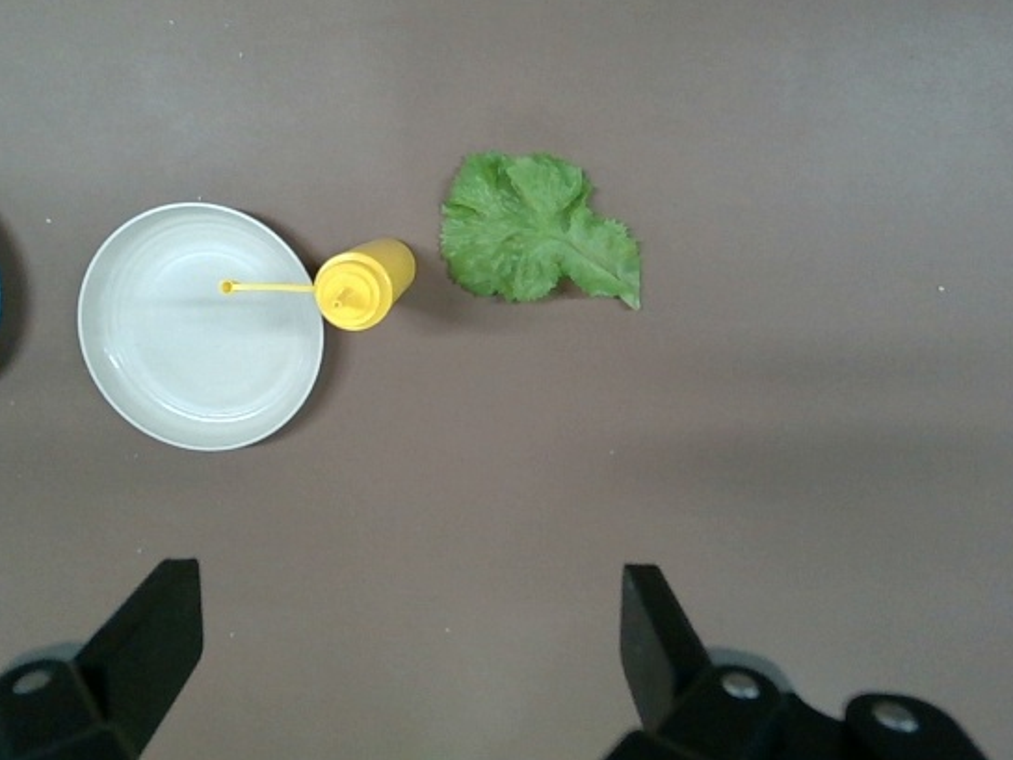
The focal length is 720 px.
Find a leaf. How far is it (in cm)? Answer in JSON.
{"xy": [521, 231], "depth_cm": 54.7}
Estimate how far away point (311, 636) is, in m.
0.630
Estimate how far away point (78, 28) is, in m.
0.552
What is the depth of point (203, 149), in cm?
56.3
